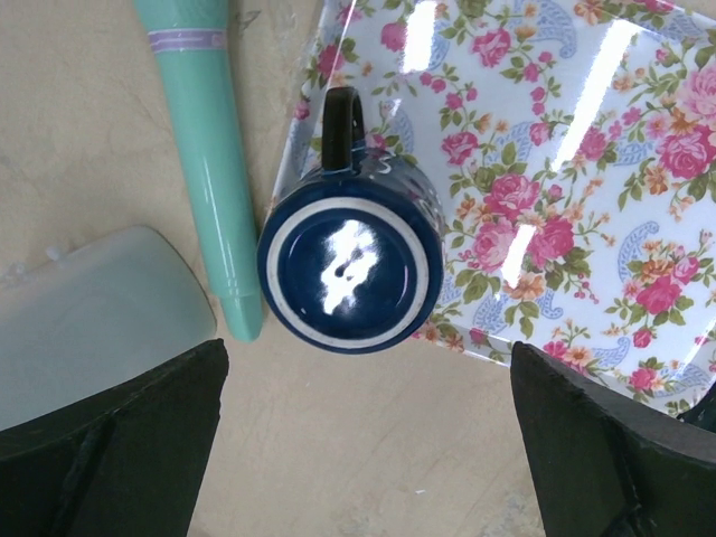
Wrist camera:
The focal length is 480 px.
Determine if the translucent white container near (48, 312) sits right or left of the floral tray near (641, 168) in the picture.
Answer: Left.
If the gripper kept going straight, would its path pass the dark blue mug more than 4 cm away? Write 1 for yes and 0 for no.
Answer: 0
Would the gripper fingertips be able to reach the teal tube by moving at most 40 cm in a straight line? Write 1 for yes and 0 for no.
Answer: 1
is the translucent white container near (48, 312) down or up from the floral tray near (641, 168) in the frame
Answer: Down.
